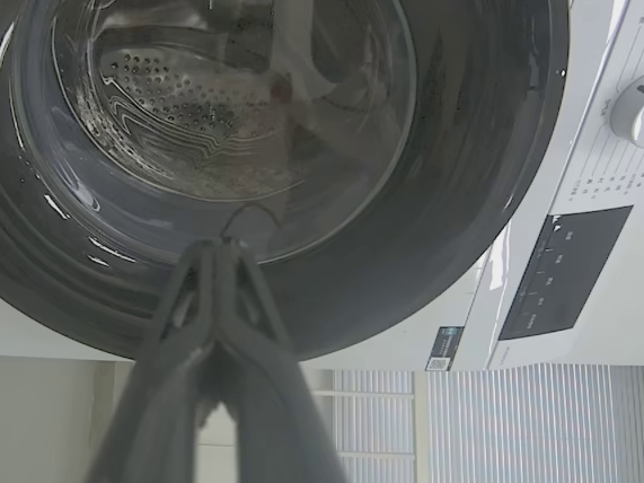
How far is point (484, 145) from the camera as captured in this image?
1.409 ft

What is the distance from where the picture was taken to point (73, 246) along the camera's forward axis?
45.7 centimetres

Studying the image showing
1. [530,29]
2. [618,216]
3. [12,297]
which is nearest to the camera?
[530,29]

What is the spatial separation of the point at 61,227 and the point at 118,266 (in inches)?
2.44

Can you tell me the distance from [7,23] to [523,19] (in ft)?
1.199

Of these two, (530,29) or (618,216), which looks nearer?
(530,29)

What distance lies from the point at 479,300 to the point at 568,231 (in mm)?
103

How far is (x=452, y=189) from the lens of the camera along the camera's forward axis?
0.450 meters

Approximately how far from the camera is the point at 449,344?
0.610m

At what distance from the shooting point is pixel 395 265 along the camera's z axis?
1.587ft

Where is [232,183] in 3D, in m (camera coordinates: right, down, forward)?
(-0.085, -0.055, 0.517)

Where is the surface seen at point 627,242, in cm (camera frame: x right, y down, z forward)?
(28.8, 0.0, 57.7)

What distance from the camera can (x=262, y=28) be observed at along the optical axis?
0.440 metres

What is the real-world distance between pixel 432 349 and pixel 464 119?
27.4 cm

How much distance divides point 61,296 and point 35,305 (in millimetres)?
25

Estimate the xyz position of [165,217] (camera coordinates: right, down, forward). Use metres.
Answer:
(-0.155, -0.024, 0.528)

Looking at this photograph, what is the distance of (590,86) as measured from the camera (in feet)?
1.503

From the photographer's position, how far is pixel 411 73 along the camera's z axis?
42.9 centimetres

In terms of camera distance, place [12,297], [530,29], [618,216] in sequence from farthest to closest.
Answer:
[618,216] > [12,297] > [530,29]

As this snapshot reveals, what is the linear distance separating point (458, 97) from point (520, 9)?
2.72 inches

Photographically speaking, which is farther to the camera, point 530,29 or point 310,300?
point 310,300

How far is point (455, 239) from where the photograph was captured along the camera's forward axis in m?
0.465
